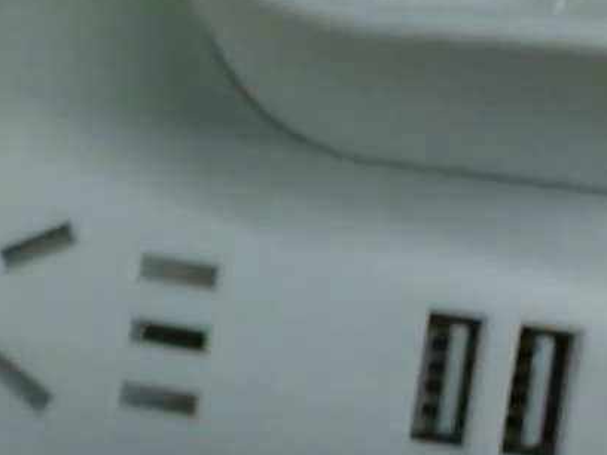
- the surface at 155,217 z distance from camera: 131 mm
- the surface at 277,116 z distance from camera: 127 mm
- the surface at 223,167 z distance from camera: 131 mm
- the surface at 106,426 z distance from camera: 130 mm
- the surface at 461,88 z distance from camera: 89 mm
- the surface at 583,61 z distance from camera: 78 mm
